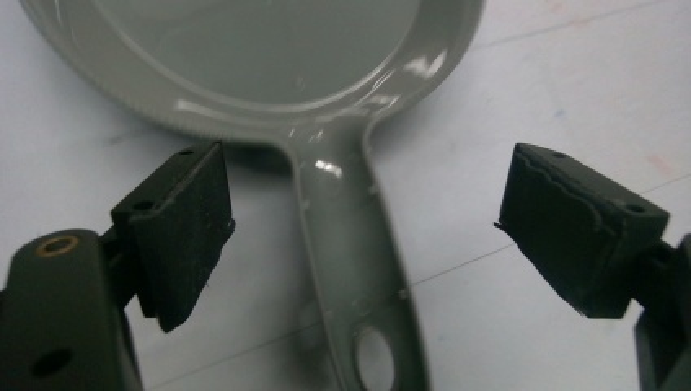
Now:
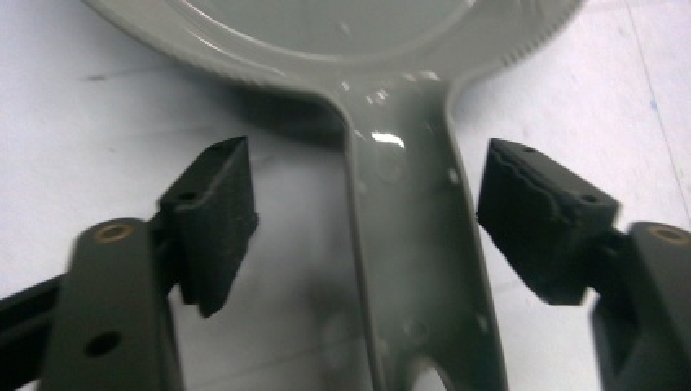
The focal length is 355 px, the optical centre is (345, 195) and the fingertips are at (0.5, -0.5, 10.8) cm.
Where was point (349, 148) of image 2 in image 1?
[294, 179]
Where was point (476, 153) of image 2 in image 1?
[412, 168]
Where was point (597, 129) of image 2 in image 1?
[513, 137]
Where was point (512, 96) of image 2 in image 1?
[439, 119]
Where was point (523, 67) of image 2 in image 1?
[446, 95]
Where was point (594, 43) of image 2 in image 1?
[502, 68]
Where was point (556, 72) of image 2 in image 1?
[473, 95]
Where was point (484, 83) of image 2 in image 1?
[415, 112]
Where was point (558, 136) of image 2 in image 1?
[479, 146]
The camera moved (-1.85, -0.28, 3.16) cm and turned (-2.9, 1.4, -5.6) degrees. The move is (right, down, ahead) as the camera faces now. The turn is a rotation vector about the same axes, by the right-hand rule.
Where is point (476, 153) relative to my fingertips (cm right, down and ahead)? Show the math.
Same point in image 1: (412, 168)
Lens distortion: small
Corrected for the turn = (412, 168) rotated by (2.9, -1.4, 5.6) degrees = (407, 156)
Parallax in x = 407 − 476 = -69 px
Pixels from centre = 407 − 345 = 62 px
Depth = (focal length × move right − pixels from centre × move ahead) ÷ parallax = (355 × (-1.85) − 62 × 3.16) ÷ (-69) = (-656.75 − 195.92) ÷ (-69) = -852.67 ÷ (-69) = 12.4 cm
Right of the camera = (x − centre x) × depth ÷ focal length = (476 − 345) × 12.4 ÷ 355 = 4.6 cm
Down from the camera = (y − centre y) × depth ÷ focal length = (153 − 195) × 12.4 ÷ 355 = -1.5 cm
From the fingertips = (right, down, depth) − fingertips = (4.6, -1.5, 12.4) − (0.5, -0.5, 10.8) = (4.1, -1.0, 1.6) cm
Would closing now pinch that exact spot? no
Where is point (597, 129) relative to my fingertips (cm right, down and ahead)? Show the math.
Same point in image 1: (513, 137)
Lens distortion: small
Corrected for the turn = (513, 137) rotated by (2.9, -1.4, 5.6) degrees = (510, 135)
Parallax in x = 510 − 597 = -87 px
Pixels from centre = 510 − 345 = 165 px
Depth = (focal length × move right − pixels from centre × move ahead) ÷ parallax = (355 × (-1.85) − 165 × 3.16) ÷ (-87) = (-656.75 − 521.4) ÷ (-87) = -1178.15 ÷ (-87) = 13.5 cm
Right of the camera = (x − centre x) × depth ÷ focal length = (597 − 345) × 13.5 ÷ 355 = 9.6 cm
Down from the camera = (y − centre y) × depth ÷ focal length = (129 − 195) × 13.5 ÷ 355 = -2.5 cm
From the fingertips = (right, down, depth) − fingertips = (9.6, -2.5, 13.5) − (0.5, -0.5, 10.8) = (9.1, -2.0, 2.7) cm
Would closing now pinch that exact spot? no
